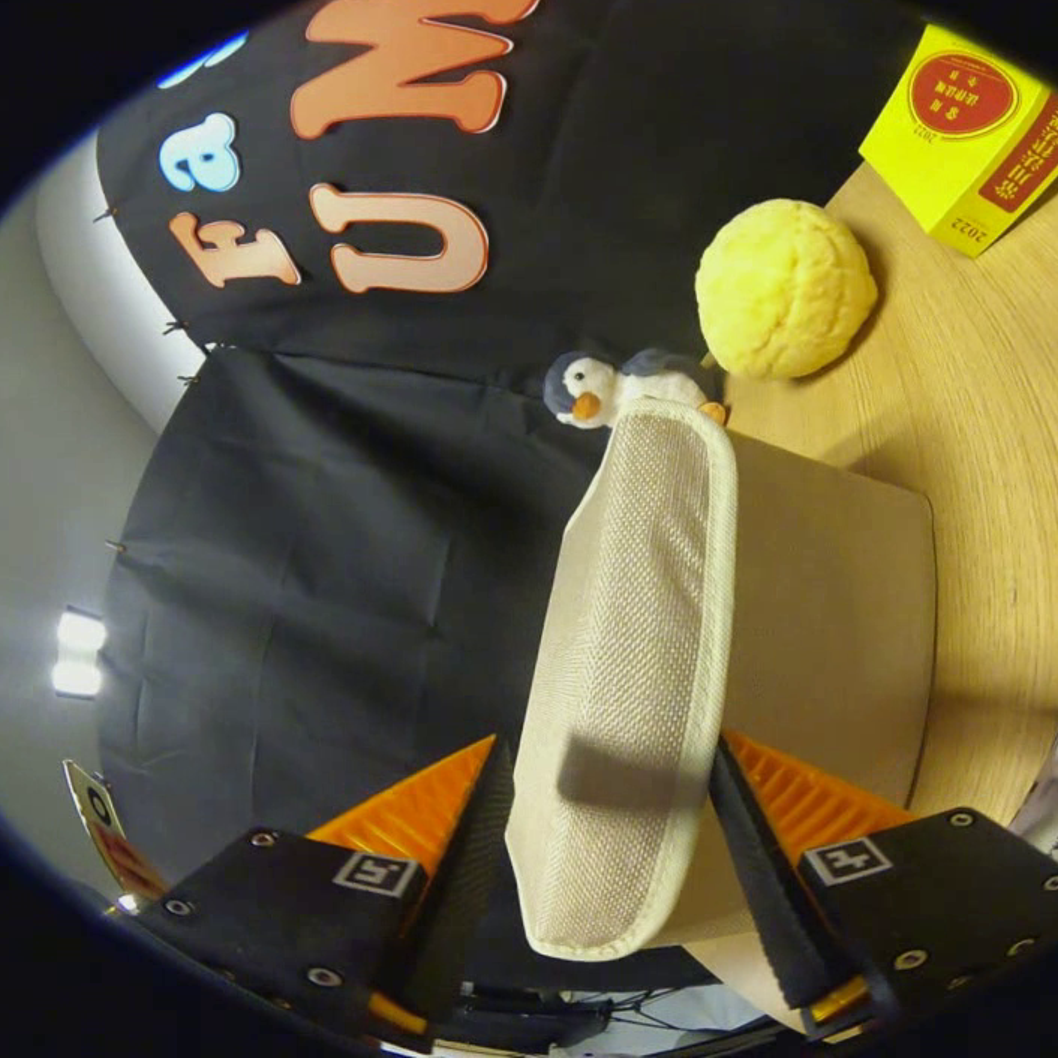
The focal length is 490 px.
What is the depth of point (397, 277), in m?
0.708
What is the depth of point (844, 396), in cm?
32.0
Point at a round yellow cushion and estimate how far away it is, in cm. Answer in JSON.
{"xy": [787, 288], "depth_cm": 26.8}
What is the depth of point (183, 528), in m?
0.880
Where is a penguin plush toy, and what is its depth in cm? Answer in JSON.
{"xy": [594, 388], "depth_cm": 53.9}
